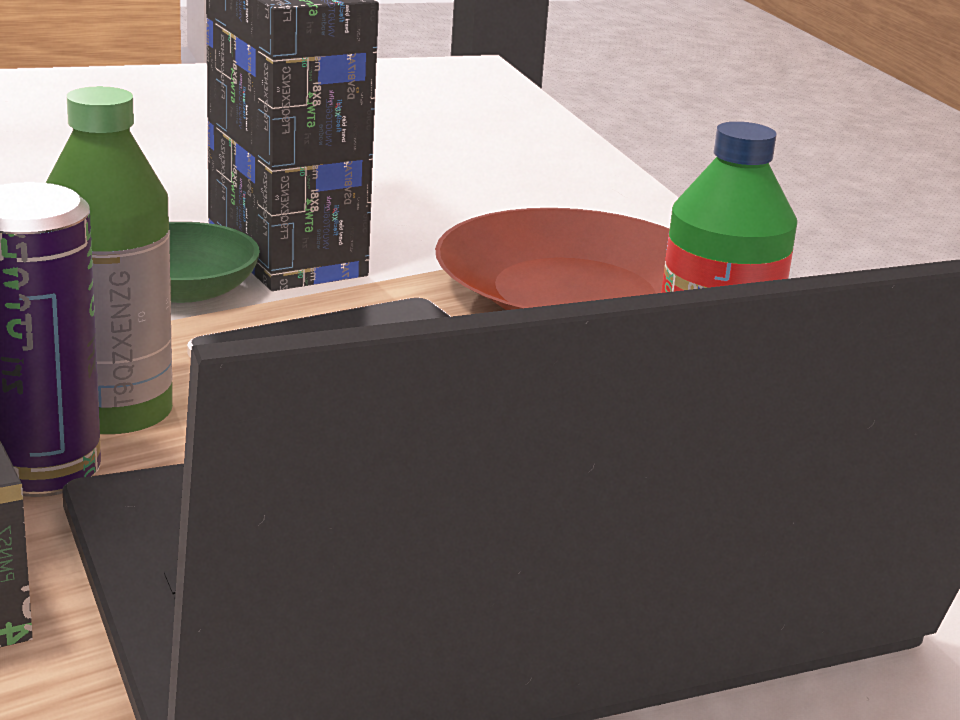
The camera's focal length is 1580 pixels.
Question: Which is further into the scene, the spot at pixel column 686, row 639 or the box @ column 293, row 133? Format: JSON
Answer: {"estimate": "box @ column 293, row 133"}

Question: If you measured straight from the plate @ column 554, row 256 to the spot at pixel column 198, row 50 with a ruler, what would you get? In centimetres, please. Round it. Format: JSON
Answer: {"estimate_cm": 181}

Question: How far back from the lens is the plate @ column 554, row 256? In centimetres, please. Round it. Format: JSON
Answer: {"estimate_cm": 101}

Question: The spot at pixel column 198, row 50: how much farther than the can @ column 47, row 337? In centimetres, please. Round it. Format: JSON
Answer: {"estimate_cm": 200}

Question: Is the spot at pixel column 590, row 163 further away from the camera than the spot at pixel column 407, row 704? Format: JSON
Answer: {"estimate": true}

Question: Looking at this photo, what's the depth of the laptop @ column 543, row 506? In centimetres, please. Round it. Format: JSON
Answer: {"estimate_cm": 50}

